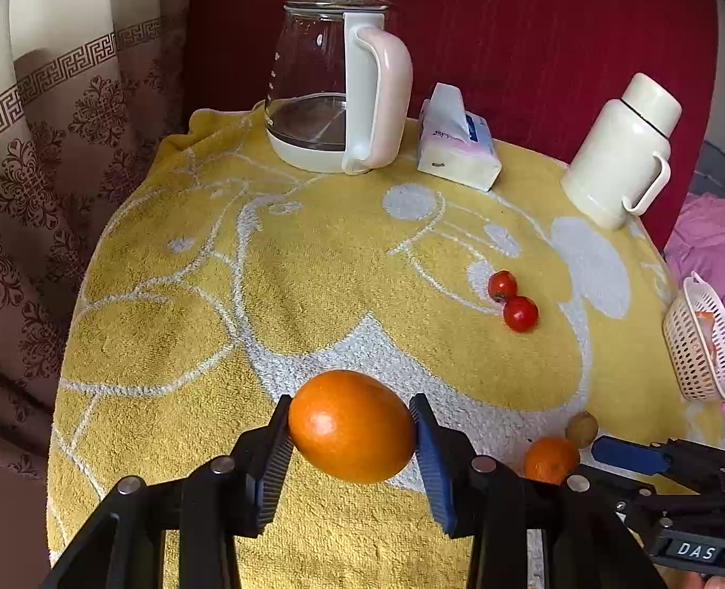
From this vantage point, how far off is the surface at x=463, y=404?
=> approx. 20.6 centimeters
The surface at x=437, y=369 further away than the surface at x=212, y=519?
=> yep
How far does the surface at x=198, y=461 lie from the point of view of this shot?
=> approx. 15.6 centimeters
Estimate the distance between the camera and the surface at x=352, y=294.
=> approx. 24.2 centimeters
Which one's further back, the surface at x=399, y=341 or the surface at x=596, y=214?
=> the surface at x=596, y=214
